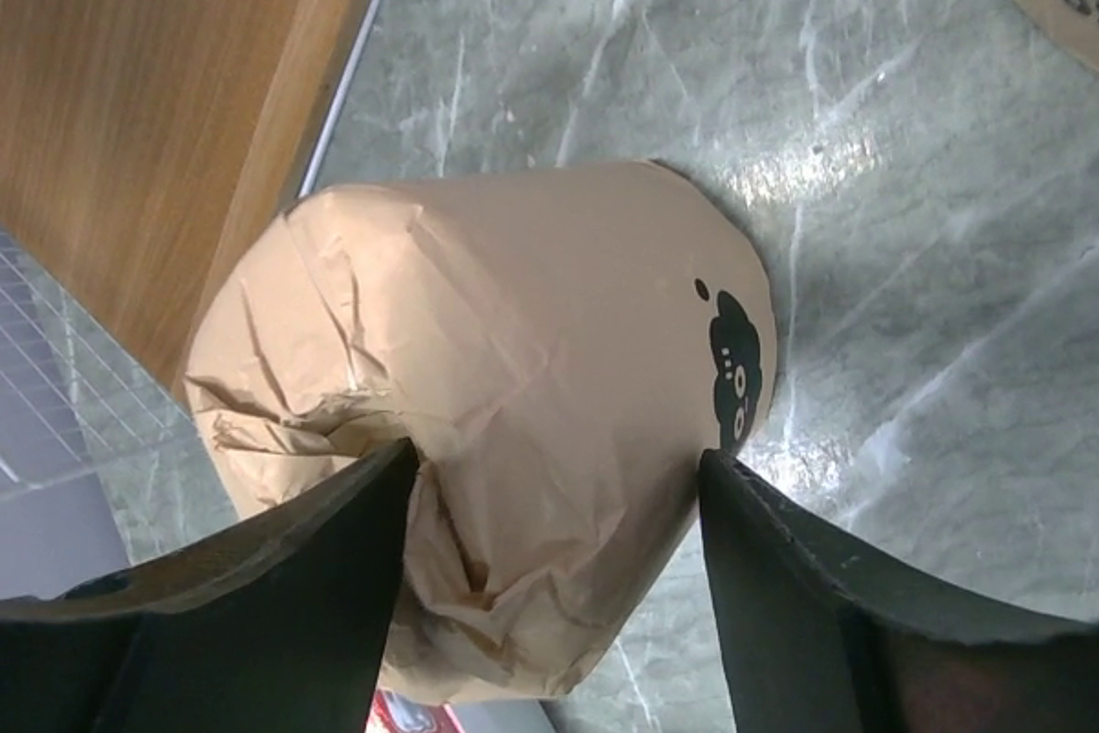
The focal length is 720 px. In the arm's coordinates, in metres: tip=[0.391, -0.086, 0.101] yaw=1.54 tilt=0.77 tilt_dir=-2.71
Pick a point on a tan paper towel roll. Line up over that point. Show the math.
Tan paper towel roll: pixel (530, 356)
Going straight down, the gripper lands at: (555, 461)
Offset right in the image ≈ 0.006 m (measured in the arm's xy plane; from this camera angle, the point appears left of the landing spot)
Offset up in the image ≈ 0.027 m
Image right, in the arm's axes = (cos(yaw), sin(yaw)) = (cos(1.54), sin(1.54)) = (0.031, 1.000)
Image up, in the arm's axes = (-sin(yaw), cos(yaw)) = (-1.000, 0.031)
Move = offset right × image right + offset up × image up = 0.006 × (0.031, 1.000) + 0.027 × (-1.000, 0.031) = (-0.027, 0.007) m
New position = tip + move = (0.391, -0.086) + (-0.027, 0.007) = (0.364, -0.079) m
Distance to move = √((-0.027)² + 0.007²) = 0.028 m
Lined up to begin with (within 0.02 m)? 0.028 ≥ 0.02, so no
